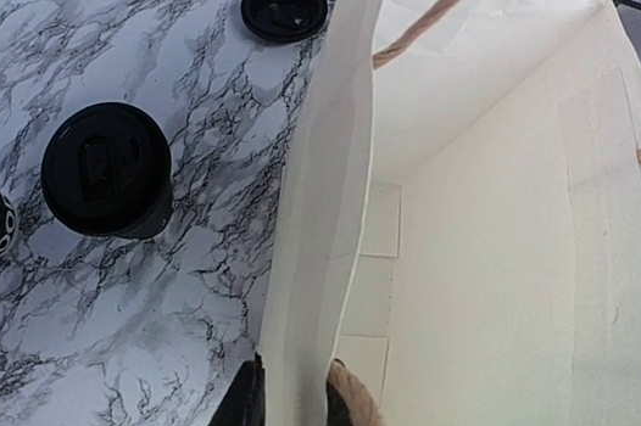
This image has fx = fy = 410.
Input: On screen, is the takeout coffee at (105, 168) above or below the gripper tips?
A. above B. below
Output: A
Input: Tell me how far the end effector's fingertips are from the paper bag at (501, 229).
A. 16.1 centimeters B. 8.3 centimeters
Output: A
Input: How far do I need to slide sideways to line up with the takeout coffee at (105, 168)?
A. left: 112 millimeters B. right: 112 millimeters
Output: A
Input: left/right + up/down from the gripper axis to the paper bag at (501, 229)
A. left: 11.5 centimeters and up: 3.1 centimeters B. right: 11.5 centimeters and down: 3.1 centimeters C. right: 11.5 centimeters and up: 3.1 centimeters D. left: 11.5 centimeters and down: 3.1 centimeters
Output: B
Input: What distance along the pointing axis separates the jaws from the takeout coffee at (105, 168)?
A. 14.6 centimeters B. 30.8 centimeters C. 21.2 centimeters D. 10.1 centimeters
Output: A
